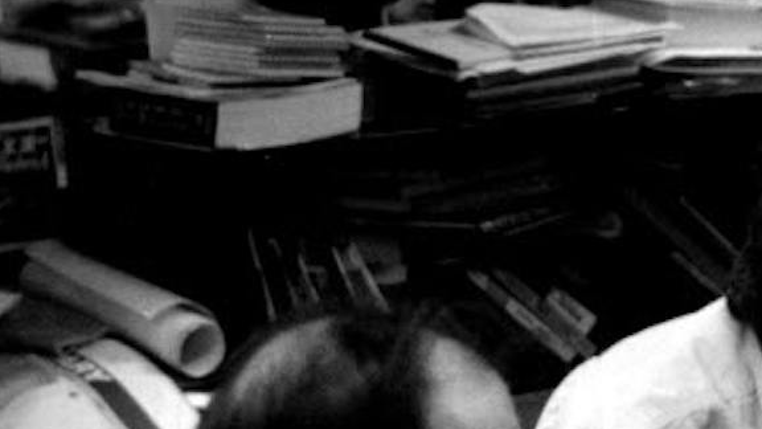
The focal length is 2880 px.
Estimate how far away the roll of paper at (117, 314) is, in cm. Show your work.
Edges: (27, 251), (223, 361)
Physical span ≈ 26.8 cm
Span in the image = √((223 − 27)² + (361 − 251)²) = 225 px
Depth = focal length × physical span / span in the image = 2880 × 26.8 / 225 = 343.0 cm
